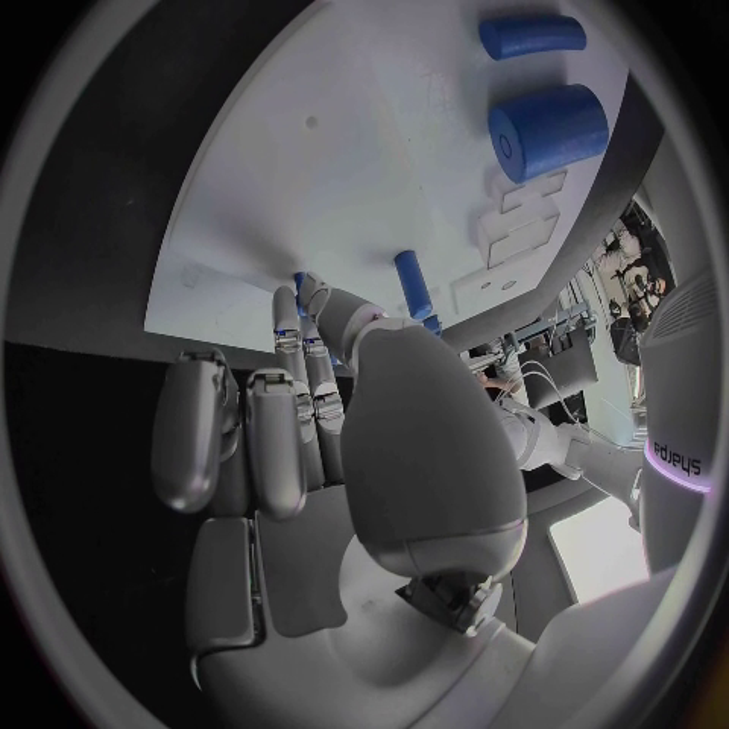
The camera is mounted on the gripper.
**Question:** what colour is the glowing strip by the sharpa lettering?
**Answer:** pale purple

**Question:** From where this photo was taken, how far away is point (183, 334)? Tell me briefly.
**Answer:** Looks like 0.163 m.

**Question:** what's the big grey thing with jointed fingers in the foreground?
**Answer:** It's a robot hand.

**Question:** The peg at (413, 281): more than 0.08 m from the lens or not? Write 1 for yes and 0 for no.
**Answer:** 1

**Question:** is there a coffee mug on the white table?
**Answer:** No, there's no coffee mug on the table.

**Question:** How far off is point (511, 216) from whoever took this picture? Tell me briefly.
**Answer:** Close to 0.109 m.

